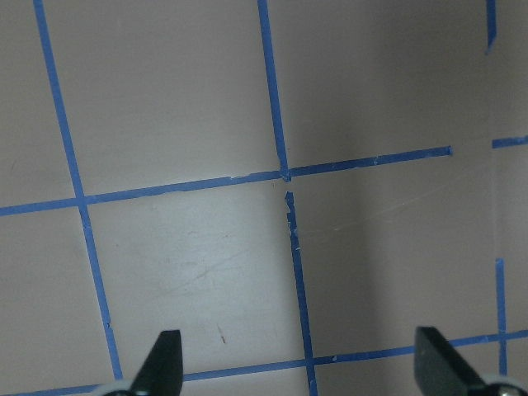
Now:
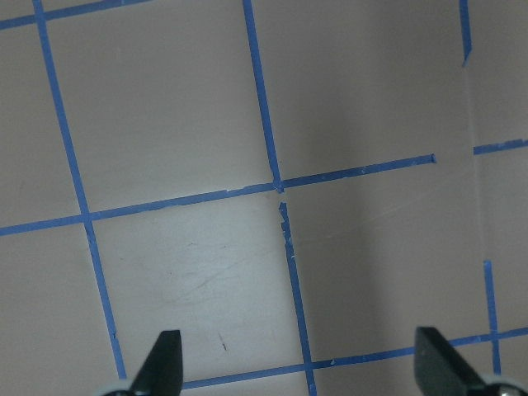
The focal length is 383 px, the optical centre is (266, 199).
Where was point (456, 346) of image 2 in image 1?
[459, 346]
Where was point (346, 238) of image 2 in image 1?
[354, 231]
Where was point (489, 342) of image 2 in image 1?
[497, 343]
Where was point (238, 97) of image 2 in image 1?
[245, 78]
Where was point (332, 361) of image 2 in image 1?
[333, 357]
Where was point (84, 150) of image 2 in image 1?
[80, 129]
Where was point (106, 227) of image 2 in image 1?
[102, 211]
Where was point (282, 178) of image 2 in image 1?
[290, 166]
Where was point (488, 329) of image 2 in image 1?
[497, 329]
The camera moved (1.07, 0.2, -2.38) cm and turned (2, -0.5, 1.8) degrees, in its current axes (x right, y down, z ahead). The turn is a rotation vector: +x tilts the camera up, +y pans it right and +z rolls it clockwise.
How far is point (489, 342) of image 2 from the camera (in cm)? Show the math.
Match in image 1: (497, 343)
Lens distortion: small
With the camera's turn undone = (497, 343) rotated by (-2, 0.5, -1.8) degrees = (509, 352)
Shift in x = 509 - 489 = 20 px
Pixels from centre = 509 - 266 = 243 px
Depth = (focal length * move right - pixels from centre * move ahead) / shift = (383 * 1.07 - 243 * (-2.38)) / 20 = (409.81 - (-578.34)) / 20 = 988.15 / 20 = 49.4 cm
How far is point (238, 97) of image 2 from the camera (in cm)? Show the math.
Match in image 1: (245, 78)
Lens distortion: small
With the camera's turn undone = (245, 78) rotated by (-2, 0.5, -1.8) degrees = (245, 93)
Shift in x = 245 - 238 = 7 px, too small to triangulate
Estimated depth ~ 45.0 cm
